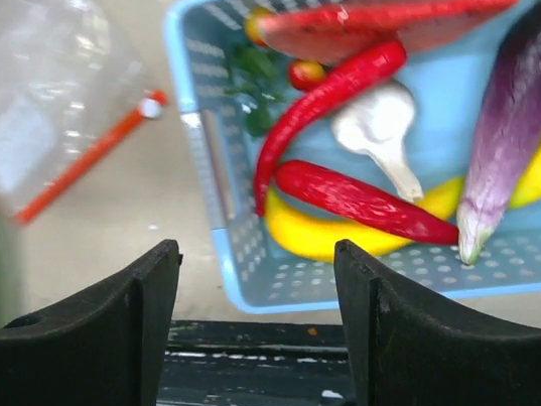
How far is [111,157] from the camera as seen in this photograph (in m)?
0.361

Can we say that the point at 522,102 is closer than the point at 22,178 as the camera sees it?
Yes

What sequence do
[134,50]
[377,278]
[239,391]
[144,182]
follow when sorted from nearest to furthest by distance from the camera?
1. [377,278]
2. [134,50]
3. [144,182]
4. [239,391]

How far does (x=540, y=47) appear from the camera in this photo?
0.243 metres

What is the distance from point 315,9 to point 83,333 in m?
0.223

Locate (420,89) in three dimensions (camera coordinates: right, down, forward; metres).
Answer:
(0.111, -0.084, 0.295)

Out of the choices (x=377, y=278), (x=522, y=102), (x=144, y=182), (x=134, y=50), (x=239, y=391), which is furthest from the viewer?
(x=239, y=391)

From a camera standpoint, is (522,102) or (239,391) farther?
(239,391)

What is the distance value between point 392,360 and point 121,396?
0.203 ft

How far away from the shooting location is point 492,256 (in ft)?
0.898

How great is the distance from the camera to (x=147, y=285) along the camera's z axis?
0.352 ft

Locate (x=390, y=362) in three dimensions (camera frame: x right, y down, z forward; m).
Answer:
(0.027, 0.036, 0.091)

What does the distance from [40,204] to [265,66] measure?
266mm

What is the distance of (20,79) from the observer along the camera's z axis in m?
0.360

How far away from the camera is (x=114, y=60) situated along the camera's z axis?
339 millimetres

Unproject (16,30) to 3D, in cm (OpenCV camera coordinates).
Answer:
(-23.1, -15.6, 35.0)

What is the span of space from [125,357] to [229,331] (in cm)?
30.6

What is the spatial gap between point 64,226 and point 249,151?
21.0 centimetres

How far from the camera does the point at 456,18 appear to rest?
0.789 feet

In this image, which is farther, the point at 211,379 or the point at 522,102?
the point at 211,379

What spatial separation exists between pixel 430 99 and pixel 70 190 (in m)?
0.332

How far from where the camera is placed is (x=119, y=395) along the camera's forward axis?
0.286ft

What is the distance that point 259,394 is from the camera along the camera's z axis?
38.7cm
